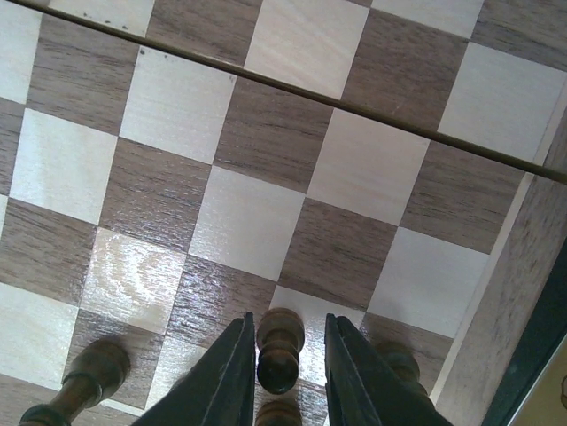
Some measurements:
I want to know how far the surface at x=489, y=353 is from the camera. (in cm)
about 11.3 cm
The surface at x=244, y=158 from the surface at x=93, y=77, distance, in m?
about 0.052 m
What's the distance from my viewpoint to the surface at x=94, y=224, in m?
about 0.112 m
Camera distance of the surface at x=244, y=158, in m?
about 0.107 m
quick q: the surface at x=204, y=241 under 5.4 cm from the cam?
no
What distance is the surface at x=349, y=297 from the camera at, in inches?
about 4.4 in
